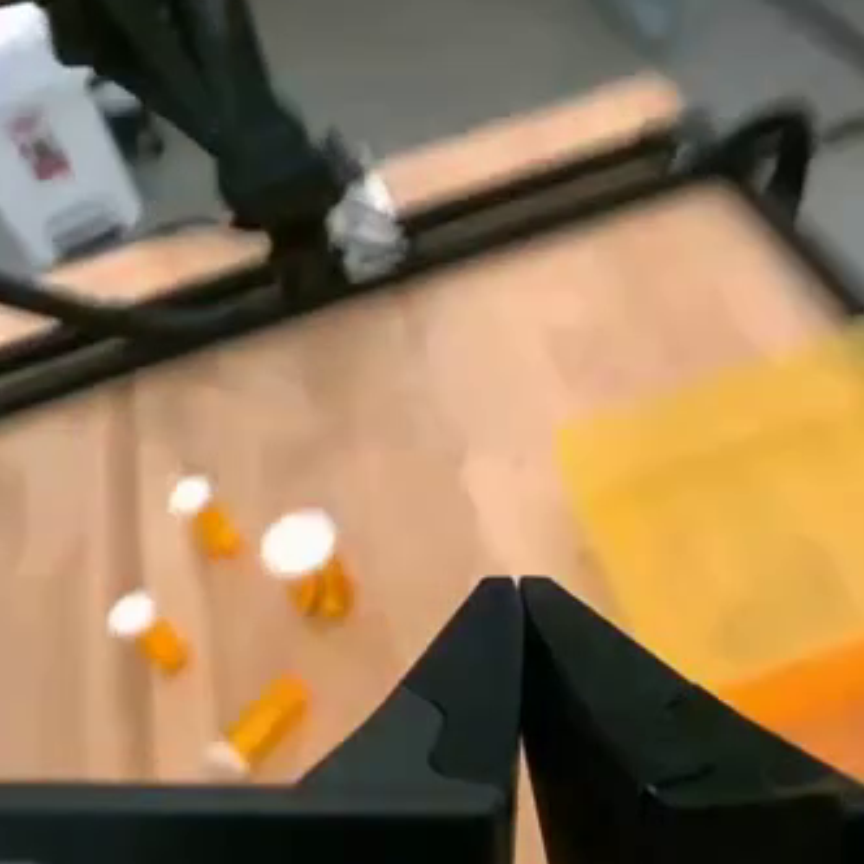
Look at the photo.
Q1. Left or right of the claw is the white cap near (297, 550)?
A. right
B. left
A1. B

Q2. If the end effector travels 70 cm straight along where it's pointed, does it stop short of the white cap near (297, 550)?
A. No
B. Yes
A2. A

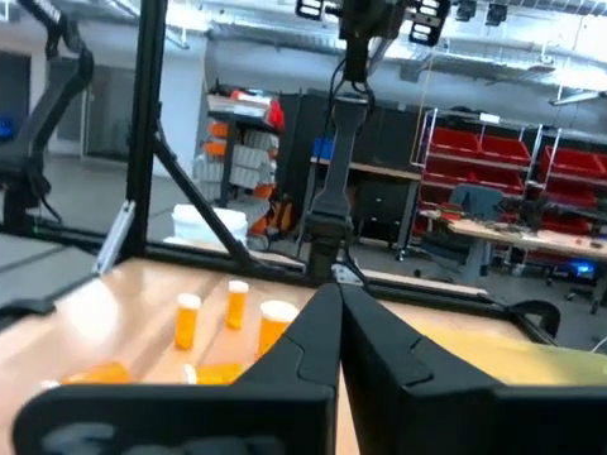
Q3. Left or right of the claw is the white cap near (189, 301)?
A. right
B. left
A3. B

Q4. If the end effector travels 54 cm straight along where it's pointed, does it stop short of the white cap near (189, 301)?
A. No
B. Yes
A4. A

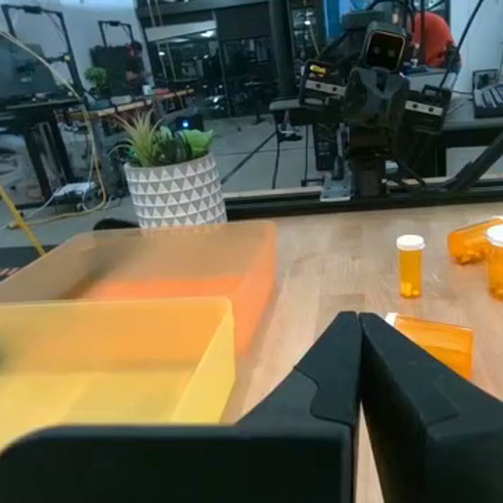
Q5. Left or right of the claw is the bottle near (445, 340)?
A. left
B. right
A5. B

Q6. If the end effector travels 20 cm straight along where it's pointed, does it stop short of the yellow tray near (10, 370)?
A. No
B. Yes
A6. B

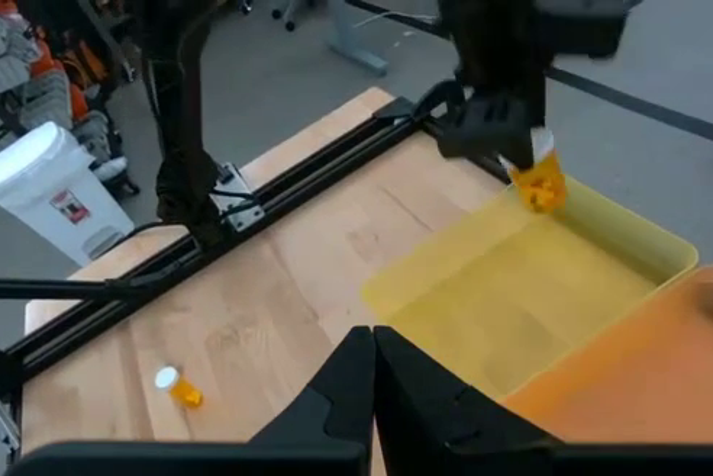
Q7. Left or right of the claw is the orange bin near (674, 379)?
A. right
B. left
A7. A

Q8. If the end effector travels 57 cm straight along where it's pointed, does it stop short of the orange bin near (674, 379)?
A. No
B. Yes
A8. A

